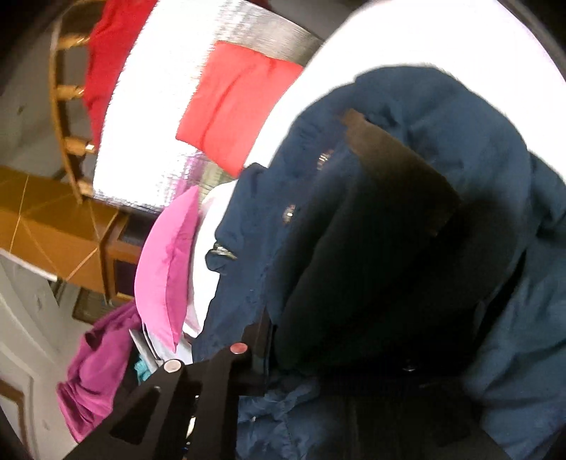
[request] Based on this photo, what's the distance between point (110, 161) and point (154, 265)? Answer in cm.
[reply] approx. 61.3 cm
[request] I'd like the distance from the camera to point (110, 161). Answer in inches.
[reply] approx. 24.6 in
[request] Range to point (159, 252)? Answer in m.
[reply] approx. 0.431 m
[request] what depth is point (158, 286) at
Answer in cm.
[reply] approx. 42.6 cm
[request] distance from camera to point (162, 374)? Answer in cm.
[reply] approx. 6.3 cm
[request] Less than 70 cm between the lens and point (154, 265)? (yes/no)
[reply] yes
